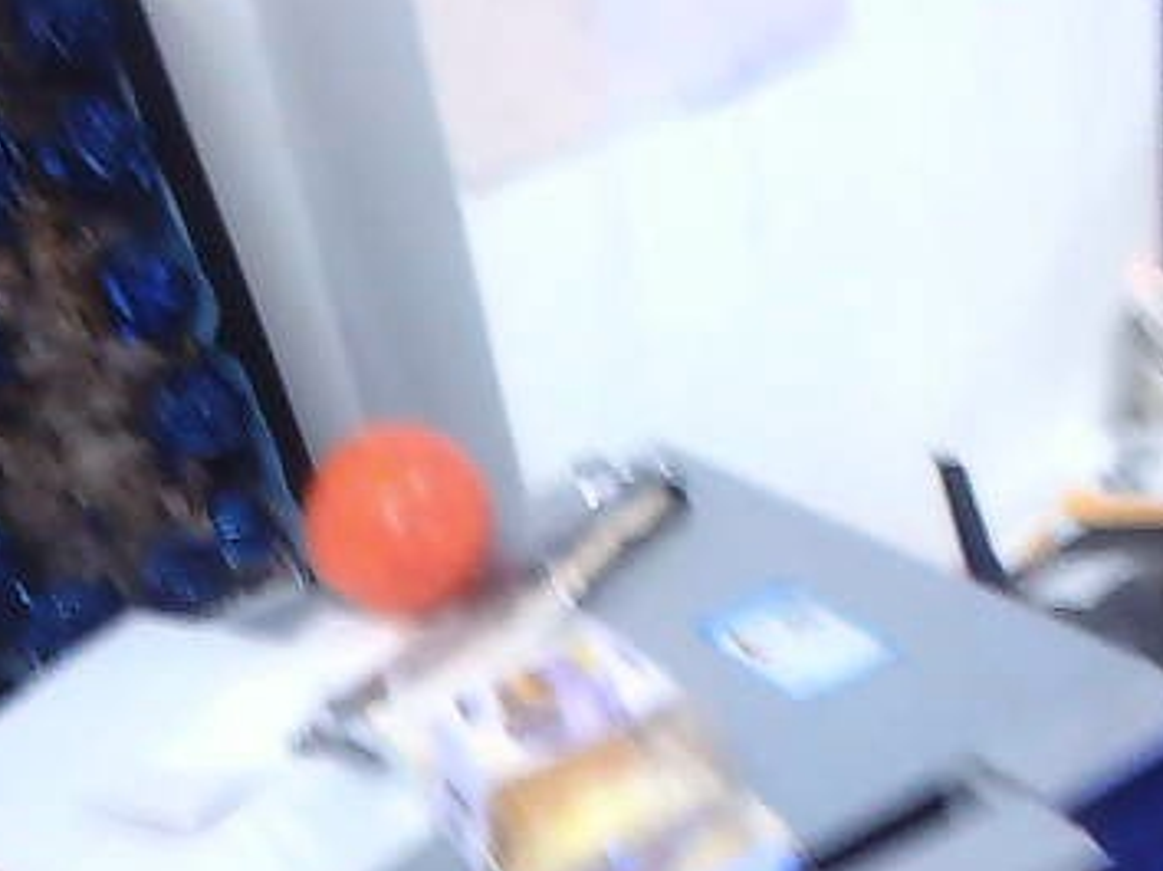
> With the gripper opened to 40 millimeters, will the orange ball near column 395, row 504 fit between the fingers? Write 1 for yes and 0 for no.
0
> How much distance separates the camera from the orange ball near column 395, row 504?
I'd estimate 57.8 centimeters.
